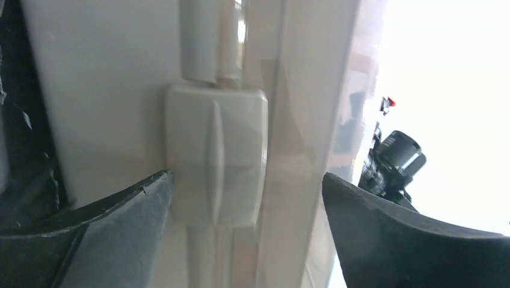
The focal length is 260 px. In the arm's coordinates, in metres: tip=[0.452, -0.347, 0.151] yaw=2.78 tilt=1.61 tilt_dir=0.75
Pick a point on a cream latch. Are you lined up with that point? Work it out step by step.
Cream latch: pixel (216, 156)
Where the gripper would land if lowered vertically: (11, 173)
Offset right in the image ≈ -0.003 m
Offset up in the image ≈ -0.013 m, after correcting for the viewing angle (in raw pixels, the point is above the landing spot)
Image right, in the arm's axes = (cos(yaw), sin(yaw)) = (cos(2.78), sin(2.78)) = (-0.935, 0.354)
Image up, in the arm's axes = (-sin(yaw), cos(yaw)) = (-0.354, -0.935)
Move = offset right × image right + offset up × image up = -0.003 × (-0.935, 0.354) + (-0.013) × (-0.354, -0.935) = (0.007, 0.011) m
Goal = tip + move = (0.452, -0.347) + (0.007, 0.011) = (0.459, -0.336) m
Length of the move = √(0.007² + 0.011²) = 0.013 m
Lined up (within 0.02 m)? 0.013 < 0.02, so yes
